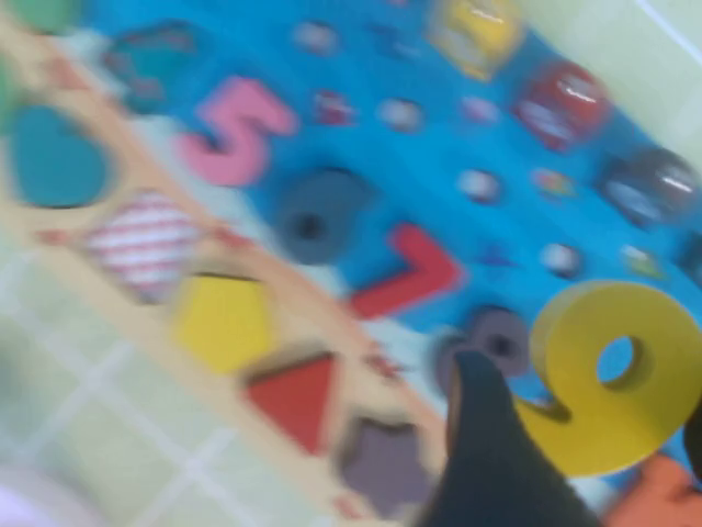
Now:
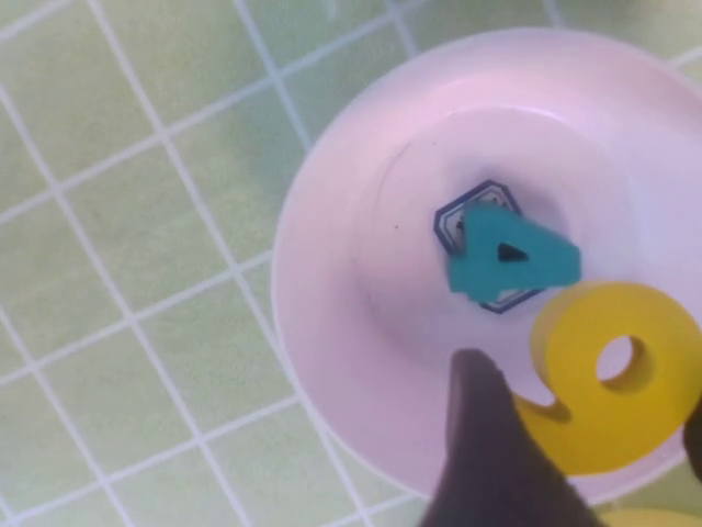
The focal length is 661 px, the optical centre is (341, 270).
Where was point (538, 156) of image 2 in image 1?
[20, 508]
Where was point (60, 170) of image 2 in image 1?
out of view
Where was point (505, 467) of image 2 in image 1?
on the gripper
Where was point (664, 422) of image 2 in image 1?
moved
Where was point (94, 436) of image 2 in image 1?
out of view
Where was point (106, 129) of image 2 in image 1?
out of view
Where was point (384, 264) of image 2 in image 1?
out of view
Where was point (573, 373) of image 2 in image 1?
moved
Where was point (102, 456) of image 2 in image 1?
out of view
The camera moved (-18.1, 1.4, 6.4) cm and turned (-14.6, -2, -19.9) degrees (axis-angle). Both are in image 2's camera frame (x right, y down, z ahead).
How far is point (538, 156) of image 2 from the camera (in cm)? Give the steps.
Match in image 1: (20, 508)
Lens distortion: small
Without the rotation = (20, 508) rotated by (14.6, 2, 19.9) degrees = (28, 220)
Disparity in x = 28 - 538 = -510 px
Pixels from centre = 28 - 341 = -313 px
Depth = (focal length * move right - pixels from centre * move ahead) / disparity = (661 * (-18.1) - (-313) * 6.4) / (-510) = (-11964.1 - (-2003.2)) / (-510) = -9960.9 / (-510) = 19.5 cm
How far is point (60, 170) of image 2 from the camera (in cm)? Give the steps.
Match in image 1: out of view, so can't triangulate
Estimated depth ≈ 21.8 cm
